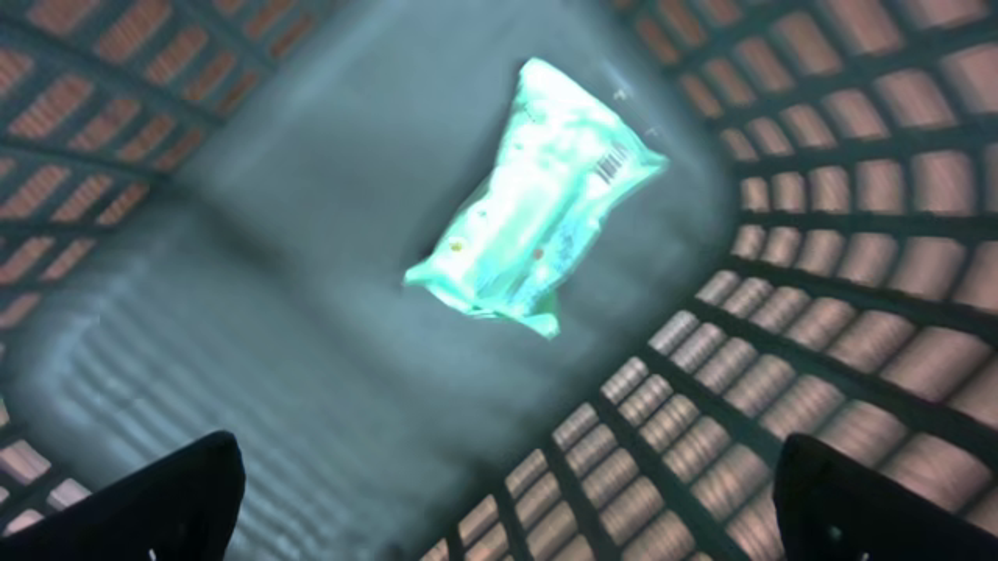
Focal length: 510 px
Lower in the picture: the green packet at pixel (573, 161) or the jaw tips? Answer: the jaw tips
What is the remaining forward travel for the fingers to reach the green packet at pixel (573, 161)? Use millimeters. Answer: 179 mm
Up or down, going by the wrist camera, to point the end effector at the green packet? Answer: up
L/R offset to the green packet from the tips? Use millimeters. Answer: right 36 mm
